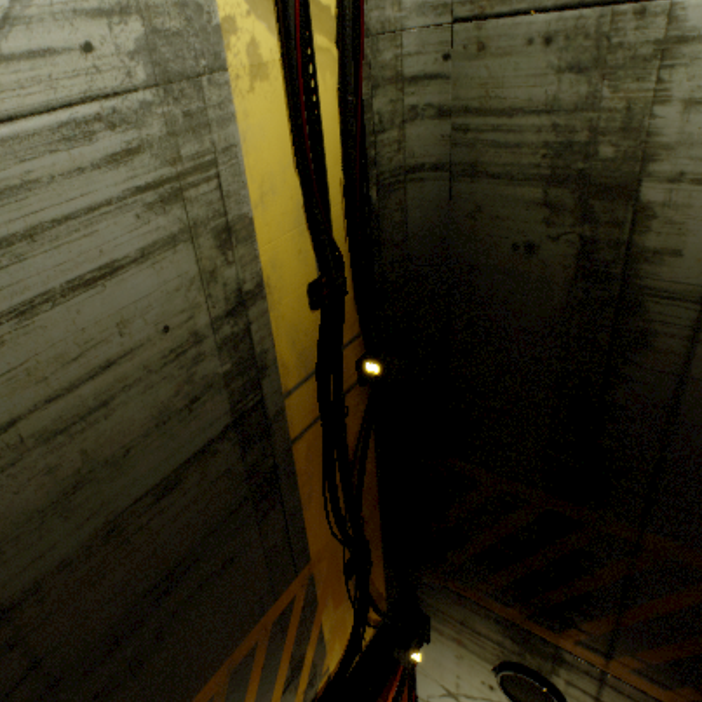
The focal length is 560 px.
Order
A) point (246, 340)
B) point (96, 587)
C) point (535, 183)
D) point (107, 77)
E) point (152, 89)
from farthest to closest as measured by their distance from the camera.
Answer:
1. point (535, 183)
2. point (246, 340)
3. point (96, 587)
4. point (152, 89)
5. point (107, 77)

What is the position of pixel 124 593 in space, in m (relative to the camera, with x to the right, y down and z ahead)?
(-1.32, 1.40, 3.13)

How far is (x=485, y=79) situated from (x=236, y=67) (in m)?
1.88

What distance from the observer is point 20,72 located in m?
1.98

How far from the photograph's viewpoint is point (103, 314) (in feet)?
8.39

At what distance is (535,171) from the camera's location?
4041mm

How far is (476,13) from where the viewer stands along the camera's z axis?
3.73 metres

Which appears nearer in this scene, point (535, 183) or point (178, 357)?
point (178, 357)

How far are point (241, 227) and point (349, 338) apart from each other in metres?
1.60

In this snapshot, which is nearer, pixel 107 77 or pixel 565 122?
pixel 107 77

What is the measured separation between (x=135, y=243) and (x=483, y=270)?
2.93m

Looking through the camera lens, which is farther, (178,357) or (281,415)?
(281,415)

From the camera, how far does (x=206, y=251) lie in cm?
301

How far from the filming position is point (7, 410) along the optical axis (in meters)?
2.27

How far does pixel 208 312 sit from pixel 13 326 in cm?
112

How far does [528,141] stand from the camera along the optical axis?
3965 mm

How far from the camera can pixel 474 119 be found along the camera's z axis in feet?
13.4

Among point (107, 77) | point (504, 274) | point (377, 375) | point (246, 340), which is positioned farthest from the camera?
point (377, 375)

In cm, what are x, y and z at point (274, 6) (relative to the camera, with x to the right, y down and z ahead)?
(-44, -191, 298)

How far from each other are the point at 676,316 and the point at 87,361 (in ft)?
12.3

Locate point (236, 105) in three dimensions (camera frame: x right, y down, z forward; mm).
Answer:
(-636, -1339, 2928)

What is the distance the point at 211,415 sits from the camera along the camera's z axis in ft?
11.1

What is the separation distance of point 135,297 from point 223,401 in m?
1.00
